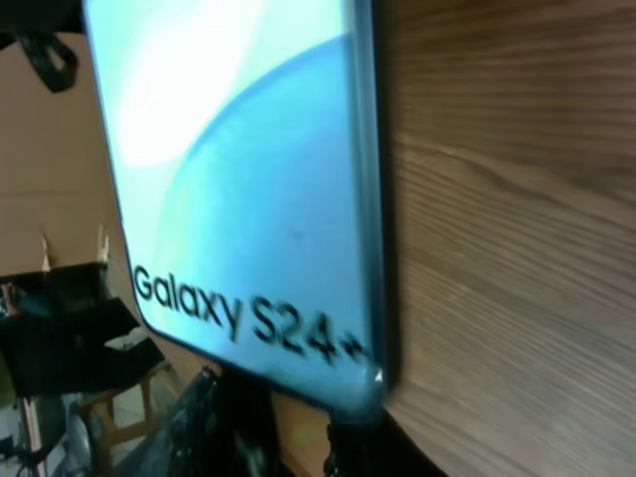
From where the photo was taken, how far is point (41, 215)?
0.743 meters

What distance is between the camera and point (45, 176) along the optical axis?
0.727 metres

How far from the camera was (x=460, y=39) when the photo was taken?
0.266 meters

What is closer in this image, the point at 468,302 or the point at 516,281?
the point at 516,281

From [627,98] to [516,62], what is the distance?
0.059 metres

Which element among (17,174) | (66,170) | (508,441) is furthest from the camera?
(66,170)

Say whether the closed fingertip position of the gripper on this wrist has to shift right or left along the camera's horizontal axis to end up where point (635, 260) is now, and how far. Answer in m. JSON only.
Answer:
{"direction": "right", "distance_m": 0.161}

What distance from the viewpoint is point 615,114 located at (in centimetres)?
21.7

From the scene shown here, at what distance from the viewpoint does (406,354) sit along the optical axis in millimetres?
327

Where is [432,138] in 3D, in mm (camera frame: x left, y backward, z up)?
(-75, -288, 66)

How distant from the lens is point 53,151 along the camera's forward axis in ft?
2.367

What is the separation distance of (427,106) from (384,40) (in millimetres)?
61

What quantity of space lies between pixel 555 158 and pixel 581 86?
3.7 cm

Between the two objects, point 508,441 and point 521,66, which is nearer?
point 521,66

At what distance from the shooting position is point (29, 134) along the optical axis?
0.688 metres

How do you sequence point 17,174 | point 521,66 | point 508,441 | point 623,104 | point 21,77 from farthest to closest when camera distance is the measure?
point 17,174, point 21,77, point 508,441, point 521,66, point 623,104

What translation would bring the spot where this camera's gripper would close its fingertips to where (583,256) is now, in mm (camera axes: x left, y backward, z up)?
(-146, -139, 25)

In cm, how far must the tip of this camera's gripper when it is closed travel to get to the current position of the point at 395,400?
27.2

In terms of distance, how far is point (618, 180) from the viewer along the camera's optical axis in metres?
0.219

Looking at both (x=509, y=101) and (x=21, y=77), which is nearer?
(x=509, y=101)

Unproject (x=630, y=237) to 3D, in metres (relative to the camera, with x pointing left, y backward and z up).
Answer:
(-0.152, -0.219, 0.000)

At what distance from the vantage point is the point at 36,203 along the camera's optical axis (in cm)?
73.0

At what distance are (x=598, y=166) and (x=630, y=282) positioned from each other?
6.0cm

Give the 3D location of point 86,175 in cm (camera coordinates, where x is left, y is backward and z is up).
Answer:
(43.2, -77.2, 11.8)

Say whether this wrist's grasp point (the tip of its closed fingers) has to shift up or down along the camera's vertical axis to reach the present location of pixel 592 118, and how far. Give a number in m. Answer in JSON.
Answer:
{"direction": "up", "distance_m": 0.095}

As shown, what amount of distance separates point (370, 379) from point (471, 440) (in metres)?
0.273

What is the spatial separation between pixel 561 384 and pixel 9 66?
815mm
